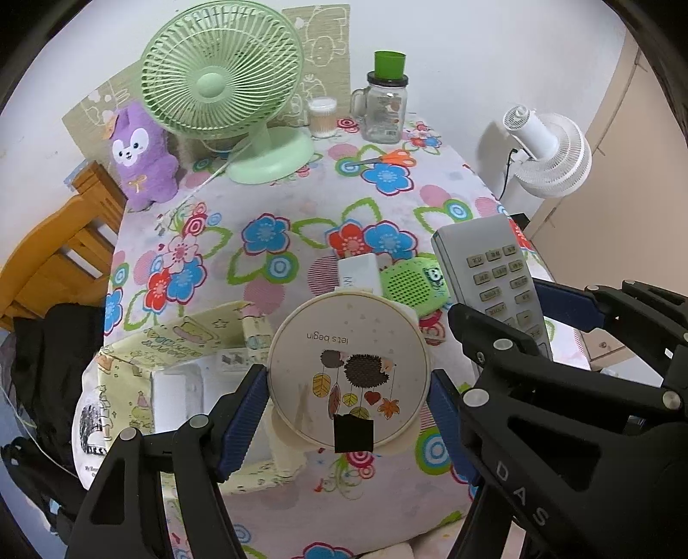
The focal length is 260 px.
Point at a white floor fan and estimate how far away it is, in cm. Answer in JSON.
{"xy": [546, 150], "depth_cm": 47.2}
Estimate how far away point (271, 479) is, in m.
0.15
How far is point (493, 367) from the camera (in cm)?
7.2
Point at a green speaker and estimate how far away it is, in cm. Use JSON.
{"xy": [412, 283], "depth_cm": 31.3}
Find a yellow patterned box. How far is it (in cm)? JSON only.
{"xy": [171, 369], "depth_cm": 25.2}
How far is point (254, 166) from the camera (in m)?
0.40
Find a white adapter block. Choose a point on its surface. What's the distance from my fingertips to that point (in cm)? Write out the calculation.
Where the fingertips would meet: pixel (346, 369), depth ≈ 13.1 cm
White adapter block: pixel (359, 270), depth ≈ 29.7 cm
Ahead = object depth - fingertip depth = 29.7 - 13.1 = 16.6 cm
Right of the fingertips ≈ 1.5 cm
Down from the fingertips ≈ -6.8 cm
Total distance = √(ahead² + right² + down²) = √(16.6² + 1.5² + (-6.8)²) = 18.0 cm
